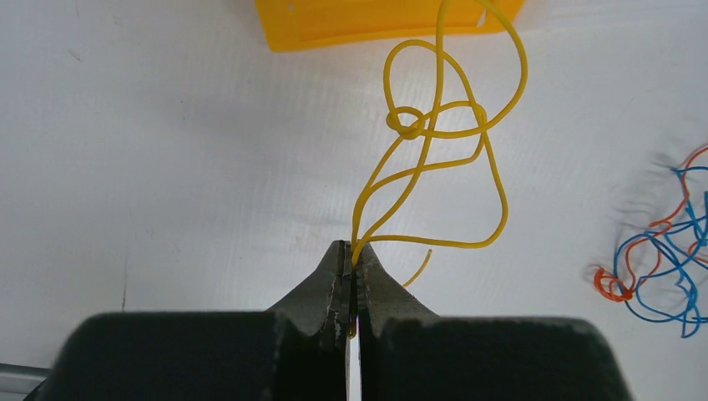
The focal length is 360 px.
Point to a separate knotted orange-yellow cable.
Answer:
[434, 125]

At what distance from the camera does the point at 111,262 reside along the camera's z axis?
22.9 centimetres

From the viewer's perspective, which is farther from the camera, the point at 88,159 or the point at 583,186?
the point at 583,186

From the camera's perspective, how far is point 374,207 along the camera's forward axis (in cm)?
23.4

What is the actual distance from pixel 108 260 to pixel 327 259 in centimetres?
18.7

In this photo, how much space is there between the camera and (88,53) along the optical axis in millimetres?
187

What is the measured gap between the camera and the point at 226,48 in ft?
0.633

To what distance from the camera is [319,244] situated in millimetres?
240

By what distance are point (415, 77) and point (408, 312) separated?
6.47 inches

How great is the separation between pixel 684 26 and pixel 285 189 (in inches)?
10.19

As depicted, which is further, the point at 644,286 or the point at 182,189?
the point at 644,286

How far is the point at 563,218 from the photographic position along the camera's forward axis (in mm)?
252

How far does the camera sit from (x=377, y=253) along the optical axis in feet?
0.815

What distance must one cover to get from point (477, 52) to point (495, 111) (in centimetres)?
3.7

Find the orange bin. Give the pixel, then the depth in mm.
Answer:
(376, 21), 159 mm

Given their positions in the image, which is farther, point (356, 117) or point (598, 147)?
point (598, 147)

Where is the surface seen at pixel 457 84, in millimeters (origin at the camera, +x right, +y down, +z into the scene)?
(58, -70, 212)

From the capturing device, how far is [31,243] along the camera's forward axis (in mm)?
220

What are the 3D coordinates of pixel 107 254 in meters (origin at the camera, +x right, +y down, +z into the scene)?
(-0.160, 0.032, 0.227)
